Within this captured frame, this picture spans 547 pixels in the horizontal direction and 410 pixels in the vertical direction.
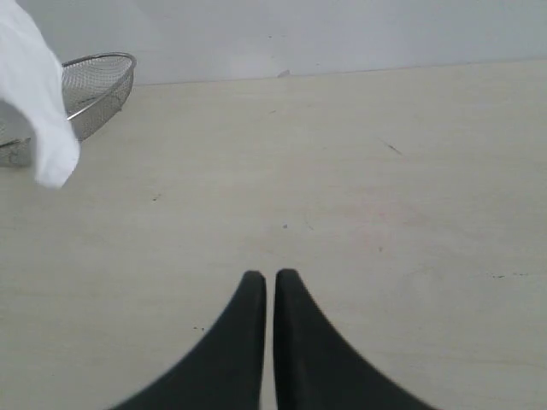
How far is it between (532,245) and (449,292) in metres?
0.081

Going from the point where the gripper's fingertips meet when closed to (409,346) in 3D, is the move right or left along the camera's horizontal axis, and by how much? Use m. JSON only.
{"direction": "right", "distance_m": 0.092}

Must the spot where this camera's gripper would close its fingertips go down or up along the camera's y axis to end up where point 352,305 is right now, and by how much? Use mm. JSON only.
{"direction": "down", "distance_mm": 56}

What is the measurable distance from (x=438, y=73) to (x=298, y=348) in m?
0.598

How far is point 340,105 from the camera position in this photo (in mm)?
573

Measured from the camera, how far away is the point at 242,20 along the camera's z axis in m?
0.650

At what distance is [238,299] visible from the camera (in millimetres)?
96

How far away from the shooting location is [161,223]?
0.438 meters

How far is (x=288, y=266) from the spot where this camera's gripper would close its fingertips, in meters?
0.240

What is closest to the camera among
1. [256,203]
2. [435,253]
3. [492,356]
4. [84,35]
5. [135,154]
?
[492,356]

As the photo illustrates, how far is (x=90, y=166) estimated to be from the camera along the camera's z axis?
1.856ft

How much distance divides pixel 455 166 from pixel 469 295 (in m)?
0.160

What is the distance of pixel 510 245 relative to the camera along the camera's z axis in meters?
0.333

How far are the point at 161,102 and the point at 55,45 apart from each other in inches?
10.14

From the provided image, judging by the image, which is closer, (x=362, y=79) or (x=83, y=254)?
(x=83, y=254)

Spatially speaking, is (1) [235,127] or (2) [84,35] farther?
(2) [84,35]

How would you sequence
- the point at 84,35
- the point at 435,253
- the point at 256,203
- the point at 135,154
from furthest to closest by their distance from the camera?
the point at 84,35, the point at 135,154, the point at 256,203, the point at 435,253

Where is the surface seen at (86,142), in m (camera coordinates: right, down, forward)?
(-0.275, -0.066, 0.629)

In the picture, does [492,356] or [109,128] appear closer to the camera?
[492,356]

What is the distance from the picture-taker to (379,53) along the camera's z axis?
62.4 centimetres

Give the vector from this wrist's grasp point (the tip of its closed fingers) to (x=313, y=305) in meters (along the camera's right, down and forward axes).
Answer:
(0.009, -0.006, -0.028)

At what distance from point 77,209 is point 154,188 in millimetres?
90

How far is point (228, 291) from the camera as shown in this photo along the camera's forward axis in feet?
1.137

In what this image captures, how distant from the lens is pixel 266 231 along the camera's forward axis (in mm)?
397

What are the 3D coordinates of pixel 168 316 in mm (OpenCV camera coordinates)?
(-83, 104, 338)

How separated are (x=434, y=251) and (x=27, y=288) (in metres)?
0.365

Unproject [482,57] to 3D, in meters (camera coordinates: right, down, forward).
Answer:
(0.292, -0.179, 0.590)
